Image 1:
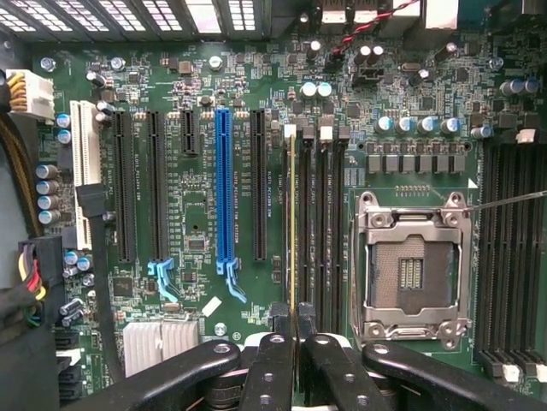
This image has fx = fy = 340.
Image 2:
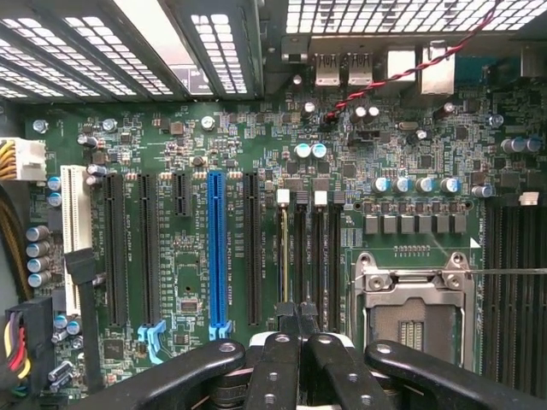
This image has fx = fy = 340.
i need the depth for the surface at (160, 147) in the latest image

8 in

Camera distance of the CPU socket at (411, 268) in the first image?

8 in

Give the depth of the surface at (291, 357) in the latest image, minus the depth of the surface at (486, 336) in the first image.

-5 in

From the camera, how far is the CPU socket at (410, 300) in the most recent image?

8 in

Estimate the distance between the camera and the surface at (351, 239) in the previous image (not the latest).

8 in

